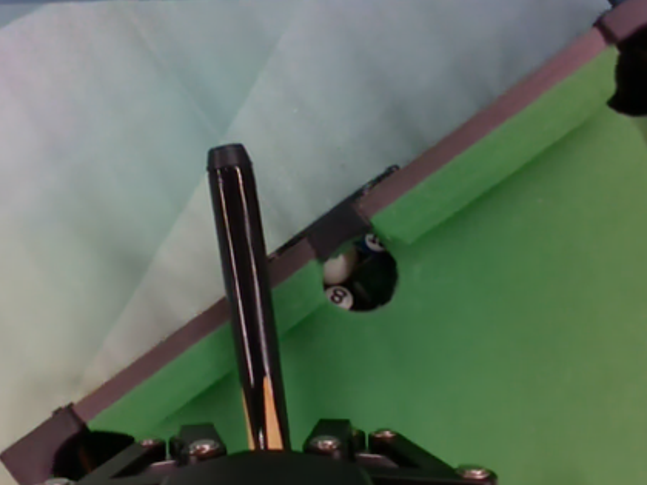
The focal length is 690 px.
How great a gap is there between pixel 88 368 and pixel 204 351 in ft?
0.341

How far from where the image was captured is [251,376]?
271 mm

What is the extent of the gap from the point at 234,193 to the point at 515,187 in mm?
122

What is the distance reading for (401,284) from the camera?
31.1cm

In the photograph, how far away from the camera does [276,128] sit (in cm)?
35.9

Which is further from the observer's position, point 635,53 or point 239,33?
point 239,33

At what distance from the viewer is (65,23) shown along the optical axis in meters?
0.355

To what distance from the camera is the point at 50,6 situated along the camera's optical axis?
35.4 centimetres

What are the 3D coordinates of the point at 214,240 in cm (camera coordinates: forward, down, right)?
(36.1, -0.1, -5.7)

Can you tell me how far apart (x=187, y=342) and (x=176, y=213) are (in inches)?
3.57

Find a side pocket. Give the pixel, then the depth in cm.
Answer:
(356, 277), 33.9 cm

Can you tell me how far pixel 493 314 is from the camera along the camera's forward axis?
0.312m

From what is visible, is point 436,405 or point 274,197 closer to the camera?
point 436,405

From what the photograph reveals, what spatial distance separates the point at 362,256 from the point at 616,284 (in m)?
0.111

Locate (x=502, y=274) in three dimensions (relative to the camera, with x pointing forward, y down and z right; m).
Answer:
(0.311, 0.014, 0.078)

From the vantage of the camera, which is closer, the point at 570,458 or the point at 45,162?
the point at 570,458

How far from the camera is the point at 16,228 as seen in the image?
0.359m

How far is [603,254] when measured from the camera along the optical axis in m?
0.311
